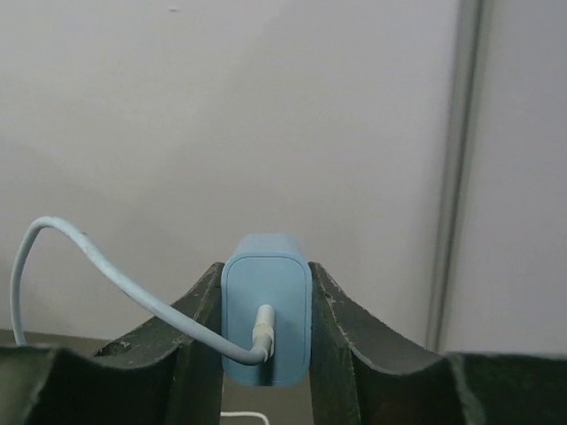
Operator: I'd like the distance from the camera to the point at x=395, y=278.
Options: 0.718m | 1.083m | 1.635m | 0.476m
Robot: 0.718m
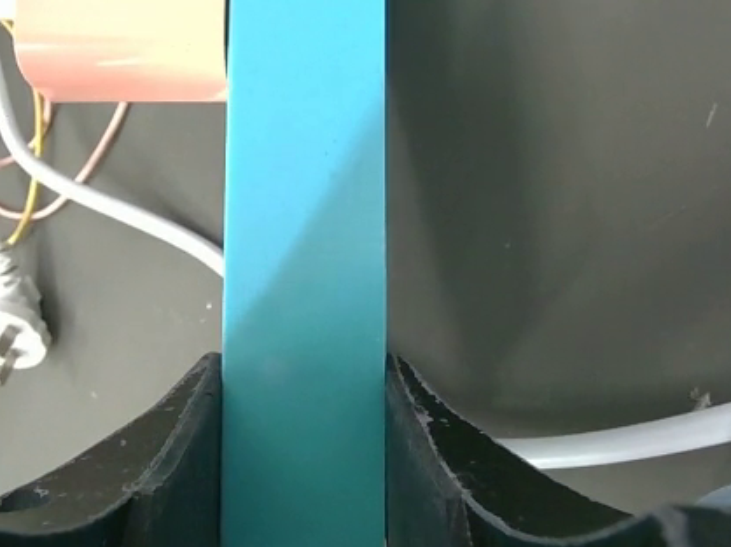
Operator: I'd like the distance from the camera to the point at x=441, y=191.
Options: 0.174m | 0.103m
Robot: 0.174m
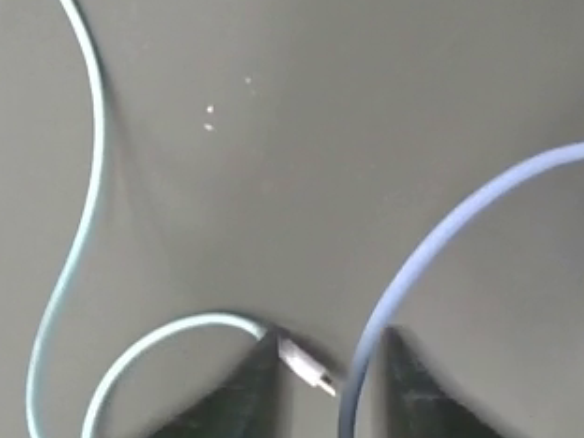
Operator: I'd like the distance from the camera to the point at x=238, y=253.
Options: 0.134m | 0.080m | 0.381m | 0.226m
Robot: 0.226m
